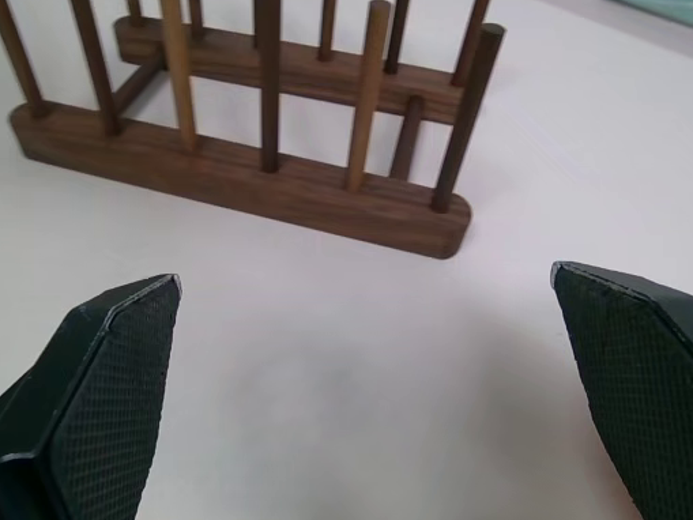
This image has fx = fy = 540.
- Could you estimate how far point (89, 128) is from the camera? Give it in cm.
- 22.3 cm, roughly.
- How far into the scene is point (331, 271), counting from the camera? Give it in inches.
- Roughly 8.3 in.
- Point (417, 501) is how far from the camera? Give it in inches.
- Maybe 6.2 in.
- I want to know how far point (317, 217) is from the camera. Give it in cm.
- Estimated at 21.6 cm.
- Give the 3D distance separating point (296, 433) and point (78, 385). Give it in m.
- Looks like 0.114 m.
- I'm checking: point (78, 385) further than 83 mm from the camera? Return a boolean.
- False
